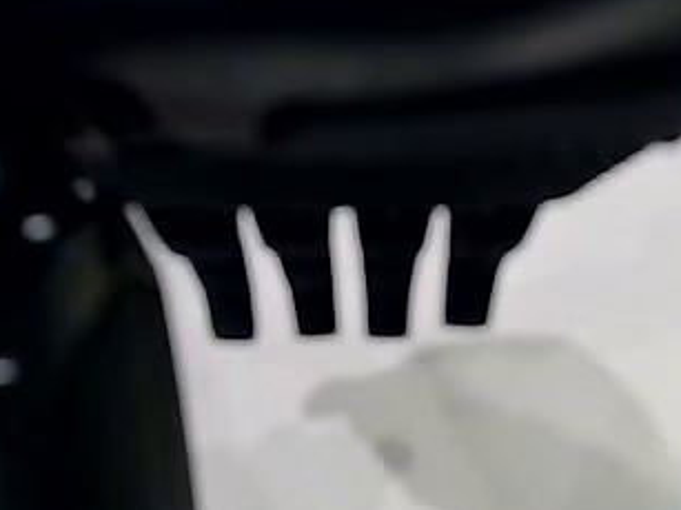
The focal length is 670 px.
Q1. How far is the spot at 307,378 from me, looking through this camera? Give it in centimetres.
A1. Approximately 27.0cm.

Q2. is the spot at 307,282 more distant from the lens than the spot at 94,335
A2. Yes.

Q3. Say how far the spot at 67,353 is from the spot at 307,378. Give it in centimetres.
A3. Approximately 20.6cm.

Q4. What depth does the camera see the spot at 143,156 at? Give it in centimetres.
A4. Approximately 6.9cm.

Q5. What depth does the camera see the spot at 329,433 at? Give it in centimetres.
A5. Approximately 25.7cm.

Q6. Can you estimate how far the spot at 329,433 is from the spot at 143,156? Give it in centimetres.
A6. Approximately 20.5cm.

Q7. Guess how far the spot at 546,169 is from the lens. Give it in centimetres.
A7. Approximately 7.3cm.

Q8. Depth of the spot at 67,353 from the viewer? Give it in centimetres.
A8. Approximately 6.9cm.

